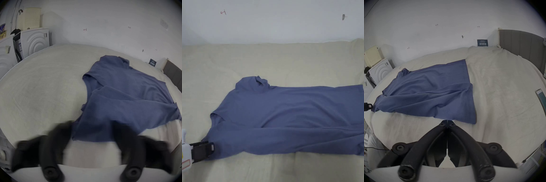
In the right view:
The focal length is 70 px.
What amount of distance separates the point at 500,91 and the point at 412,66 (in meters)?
0.765

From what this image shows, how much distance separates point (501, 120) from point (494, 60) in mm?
391

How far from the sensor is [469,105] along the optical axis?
0.633ft

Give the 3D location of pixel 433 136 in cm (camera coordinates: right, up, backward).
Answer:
(-2.1, -4.9, -5.9)

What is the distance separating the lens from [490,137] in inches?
4.90

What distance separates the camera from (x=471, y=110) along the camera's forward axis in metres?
0.184

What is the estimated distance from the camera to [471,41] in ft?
2.777

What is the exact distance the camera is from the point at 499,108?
0.170 meters

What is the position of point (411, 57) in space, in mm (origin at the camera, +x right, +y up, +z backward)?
(-827, 664, -1029)

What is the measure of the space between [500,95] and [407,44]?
4.864 feet

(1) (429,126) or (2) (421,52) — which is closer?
(1) (429,126)

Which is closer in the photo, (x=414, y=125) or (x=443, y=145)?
(x=443, y=145)

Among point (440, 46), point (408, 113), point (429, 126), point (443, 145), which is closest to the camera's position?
point (443, 145)

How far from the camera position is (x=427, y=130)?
0.156 metres

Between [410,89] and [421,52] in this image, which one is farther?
[421,52]

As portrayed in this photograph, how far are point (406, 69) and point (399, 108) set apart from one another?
384mm

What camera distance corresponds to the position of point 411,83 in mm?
326

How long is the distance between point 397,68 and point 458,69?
1.168m

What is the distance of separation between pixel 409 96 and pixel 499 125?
1.000 feet

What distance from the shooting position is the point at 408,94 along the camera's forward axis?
0.218 m

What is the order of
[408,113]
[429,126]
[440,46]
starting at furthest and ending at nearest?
[440,46], [408,113], [429,126]

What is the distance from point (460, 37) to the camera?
81.3 cm

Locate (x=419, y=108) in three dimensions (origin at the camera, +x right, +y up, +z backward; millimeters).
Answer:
(-112, -56, -188)
